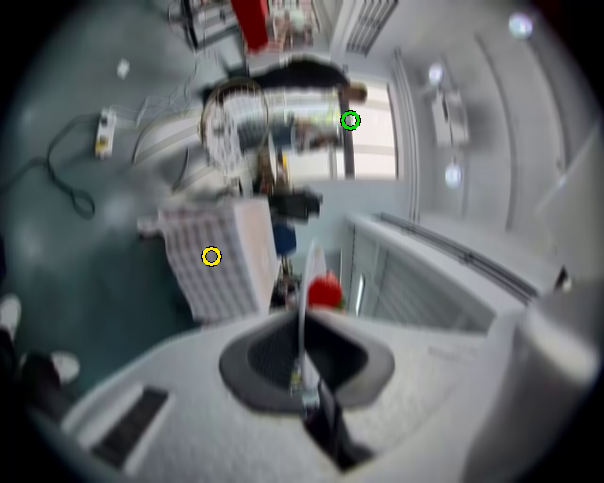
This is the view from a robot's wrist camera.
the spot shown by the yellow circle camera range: 0.56 m
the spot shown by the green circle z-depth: 3.58 m
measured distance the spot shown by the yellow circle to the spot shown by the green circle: 5.24 m
